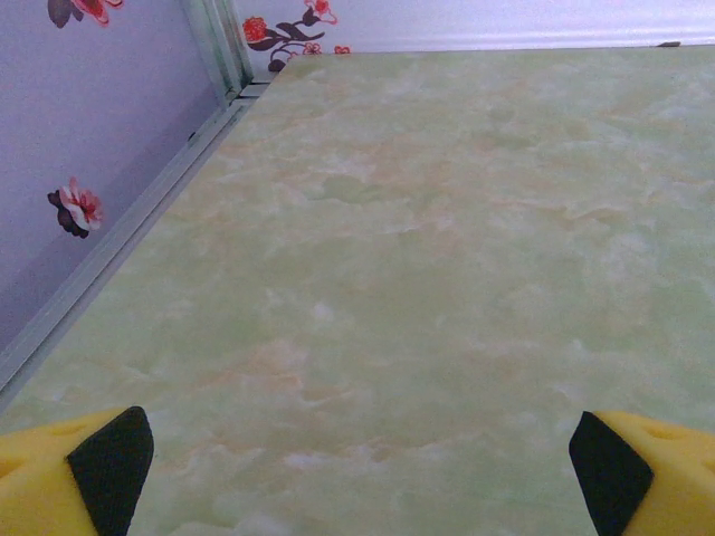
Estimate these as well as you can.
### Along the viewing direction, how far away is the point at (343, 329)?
The depth of the point at (343, 329) is 8.2 inches.

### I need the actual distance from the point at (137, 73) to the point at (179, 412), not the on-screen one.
The distance separating the point at (137, 73) and the point at (179, 412) is roughly 12.1 inches.

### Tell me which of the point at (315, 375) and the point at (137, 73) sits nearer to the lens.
Of the point at (315, 375) and the point at (137, 73), the lower depth value goes to the point at (315, 375).

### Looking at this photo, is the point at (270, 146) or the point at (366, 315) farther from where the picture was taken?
Of the point at (270, 146) and the point at (366, 315), the camera is farther from the point at (270, 146).

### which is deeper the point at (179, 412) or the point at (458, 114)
Between the point at (179, 412) and the point at (458, 114), the one lying at greater depth is the point at (458, 114).

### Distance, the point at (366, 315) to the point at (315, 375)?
The point at (315, 375) lies at a distance from the point at (366, 315) of about 1.5 inches.

